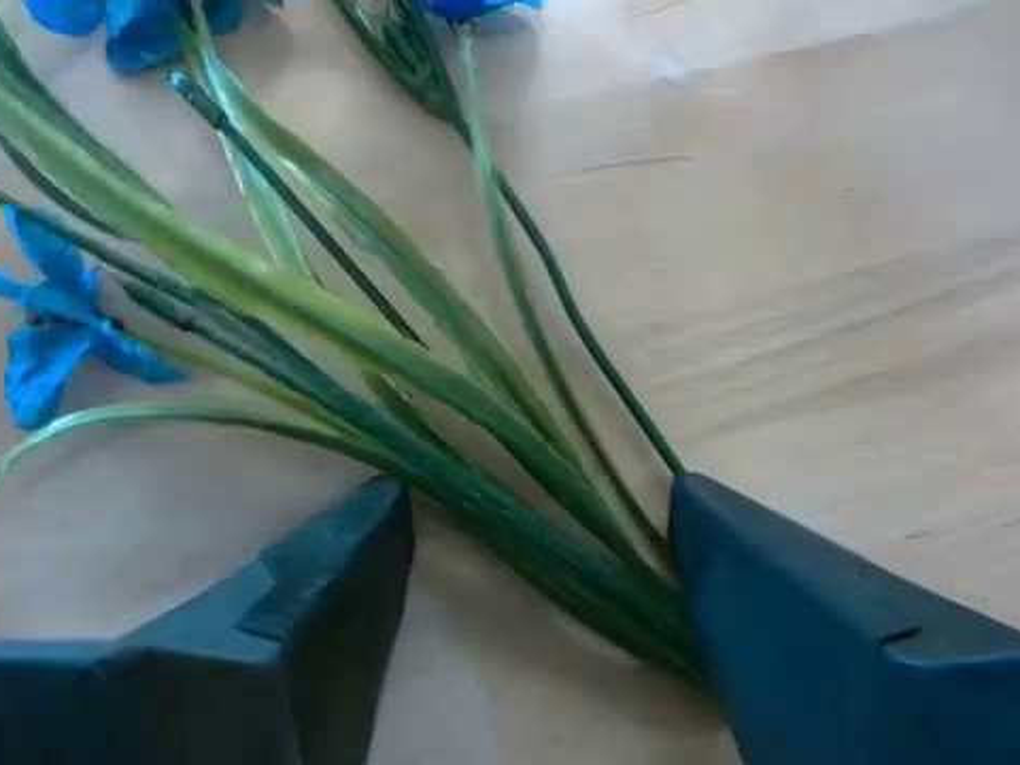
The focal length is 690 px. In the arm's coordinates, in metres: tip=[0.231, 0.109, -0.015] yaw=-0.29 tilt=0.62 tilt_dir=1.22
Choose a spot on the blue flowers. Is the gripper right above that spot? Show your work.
Blue flowers: pixel (43, 338)
Where the gripper would land: (548, 509)
Error right in the image: about -0.080 m
Error up in the image: about 0.026 m
Image right, in the arm's axes = (cos(yaw), sin(yaw)) = (cos(-0.29), sin(-0.29)) = (0.958, -0.286)
Image up, in the arm's axes = (-sin(yaw), cos(yaw)) = (0.286, 0.958)
Move = error right * image right + error up * image up = -0.080 * (0.958, -0.286) + 0.026 * (0.286, 0.958) = (-0.069, 0.048) m
Goal = tip + move = (0.231, 0.109) + (-0.069, 0.048) = (0.162, 0.157) m
Length of the move = sqrt((-0.069)^2 + 0.048^2) = 0.084 m
Lined up (within 0.02 m)? 0.084 >= 0.02, so no
